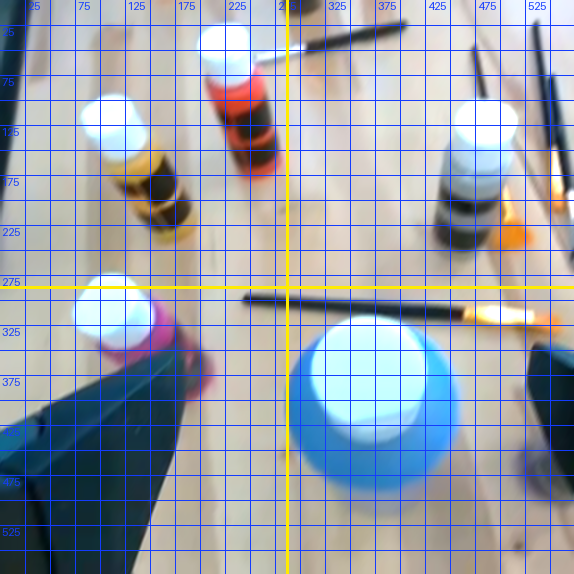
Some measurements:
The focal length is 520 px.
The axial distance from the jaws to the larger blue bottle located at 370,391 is 0.6 cm.
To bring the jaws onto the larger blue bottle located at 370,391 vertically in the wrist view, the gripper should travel 0.9 cm down.
